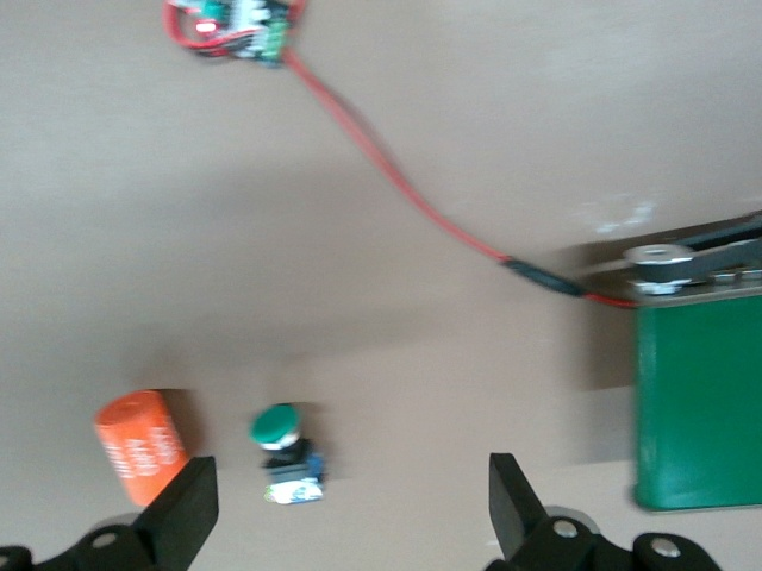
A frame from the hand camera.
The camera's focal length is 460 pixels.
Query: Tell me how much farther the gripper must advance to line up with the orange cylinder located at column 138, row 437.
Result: The orange cylinder located at column 138, row 437 is 17.3 centimetres ahead.
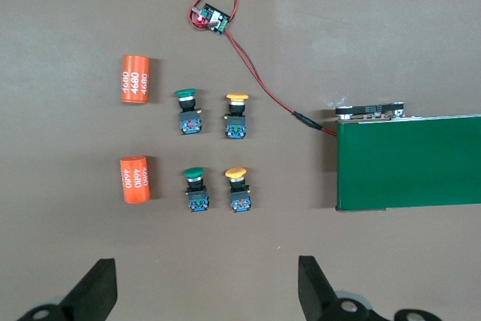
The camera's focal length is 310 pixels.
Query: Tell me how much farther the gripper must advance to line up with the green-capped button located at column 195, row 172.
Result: The green-capped button located at column 195, row 172 is 40.1 centimetres ahead.
